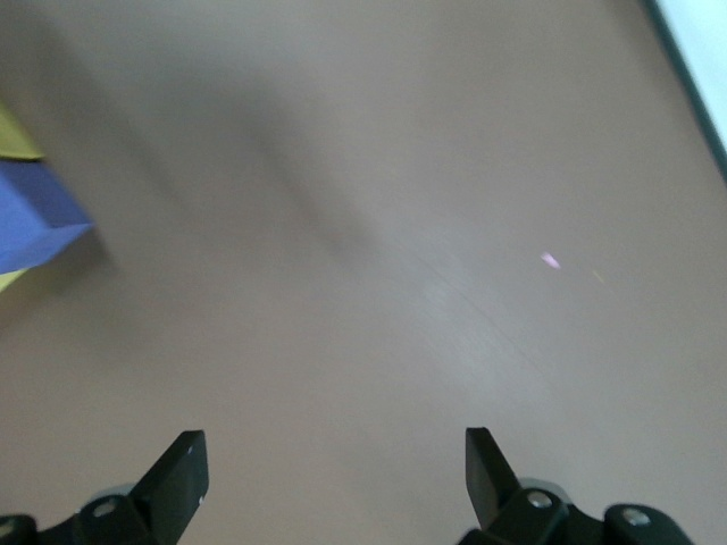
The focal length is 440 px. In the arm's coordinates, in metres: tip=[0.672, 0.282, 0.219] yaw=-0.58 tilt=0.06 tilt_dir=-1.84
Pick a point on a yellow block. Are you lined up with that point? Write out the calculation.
Yellow block: at (21, 147)
Where the gripper would land: (346, 298)
Gap right in the image ~ -0.253 m
Gap up in the image ~ 0.128 m
Image right, in the arm's axes = (cos(yaw), sin(yaw)) = (cos(-0.58), sin(-0.58)) = (0.836, -0.548)
Image up, in the arm's axes = (-sin(yaw), cos(yaw)) = (0.548, 0.836)
Move = gap right * image right + gap up * image up = -0.253 * (0.836, -0.548) + 0.128 * (0.548, 0.836) = (-0.141, 0.246) m
New position = tip + move = (0.672, 0.282) + (-0.141, 0.246) = (0.531, 0.528) m
Distance to move = sqrt((-0.141)**2 + 0.246**2) = 0.284 m
Lined up (within 0.02 m)? 0.284 >= 0.02, so no
